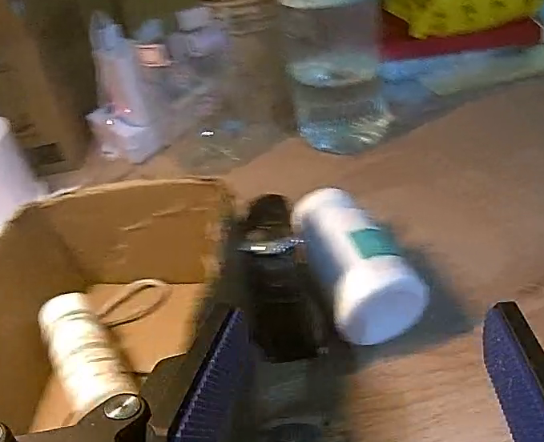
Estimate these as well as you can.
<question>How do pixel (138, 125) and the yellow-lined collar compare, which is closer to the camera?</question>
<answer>not visible</answer>
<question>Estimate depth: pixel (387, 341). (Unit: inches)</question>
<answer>8.6 inches</answer>
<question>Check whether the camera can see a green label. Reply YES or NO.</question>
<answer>YES</answer>
